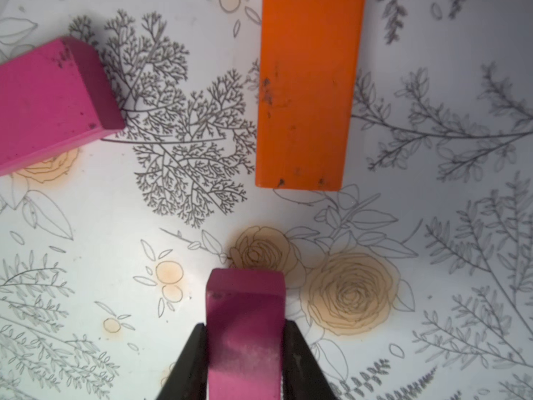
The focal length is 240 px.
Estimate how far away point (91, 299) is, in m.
0.12
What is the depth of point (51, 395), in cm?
13.3
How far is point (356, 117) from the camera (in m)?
0.09
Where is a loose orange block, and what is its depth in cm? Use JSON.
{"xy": [309, 84], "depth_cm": 7.5}
